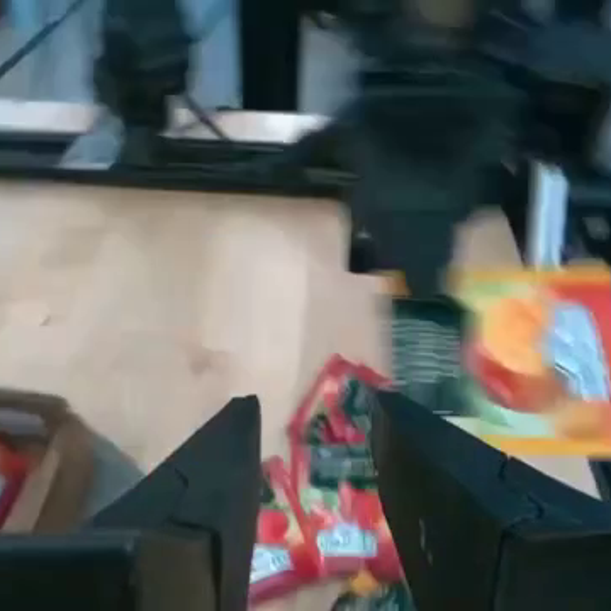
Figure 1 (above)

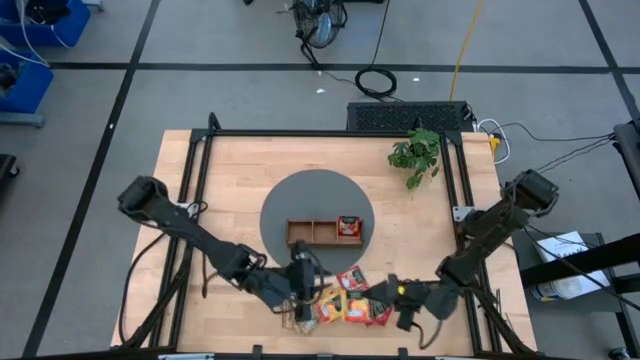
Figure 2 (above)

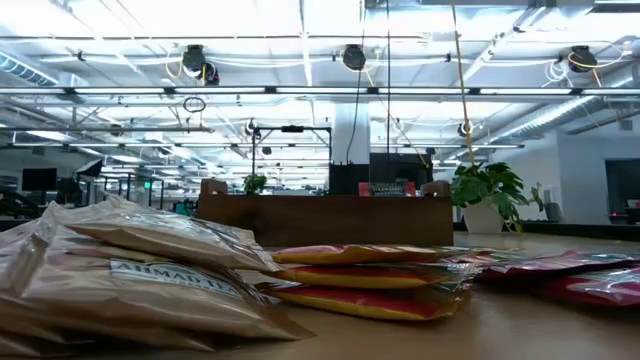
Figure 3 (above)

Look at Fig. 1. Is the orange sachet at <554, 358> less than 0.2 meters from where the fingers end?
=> Yes.
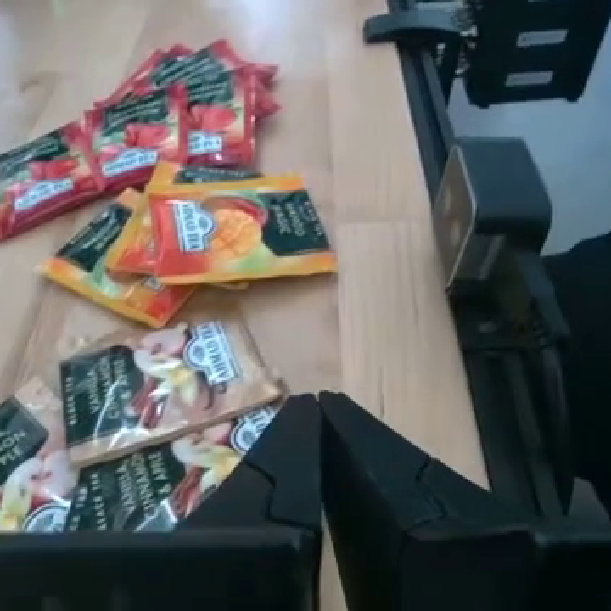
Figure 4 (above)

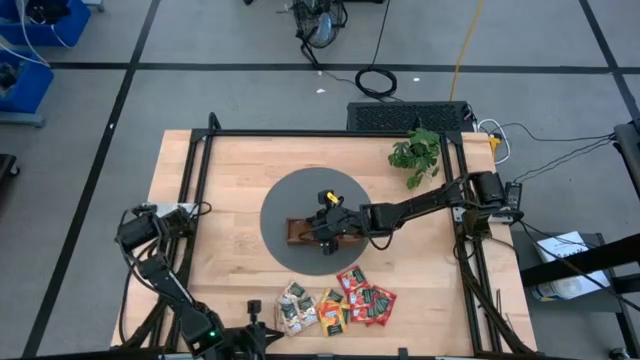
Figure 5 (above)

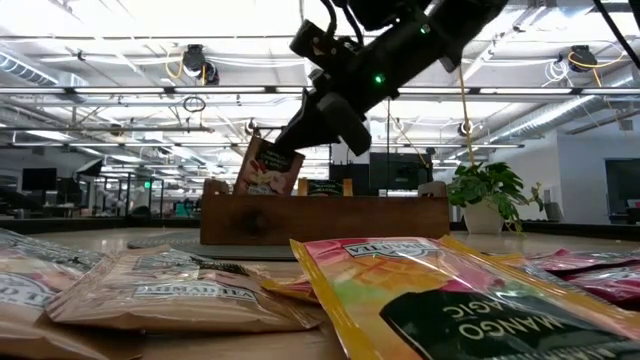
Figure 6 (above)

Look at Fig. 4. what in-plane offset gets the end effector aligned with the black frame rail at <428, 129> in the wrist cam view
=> Right: 0.079 meters and up: 0.047 meters.
